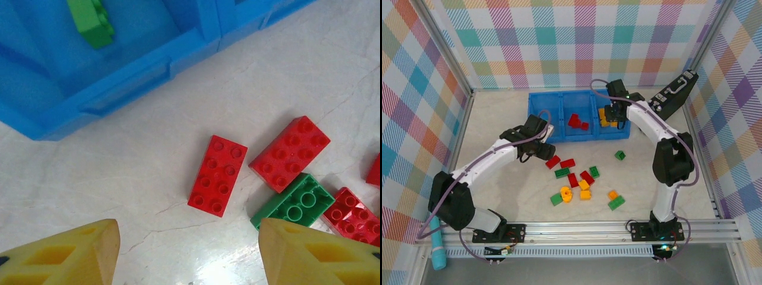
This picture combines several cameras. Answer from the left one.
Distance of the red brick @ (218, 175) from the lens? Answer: The camera is 0.197 m from the red brick @ (218, 175).
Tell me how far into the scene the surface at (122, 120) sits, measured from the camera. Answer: Roughly 0.217 m.
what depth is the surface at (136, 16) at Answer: About 0.216 m from the camera.
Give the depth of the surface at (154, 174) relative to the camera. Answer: The surface at (154, 174) sits about 0.216 m away.
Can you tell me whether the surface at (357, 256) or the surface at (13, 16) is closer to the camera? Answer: The surface at (357, 256).
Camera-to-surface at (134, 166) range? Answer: Looks like 0.217 m.
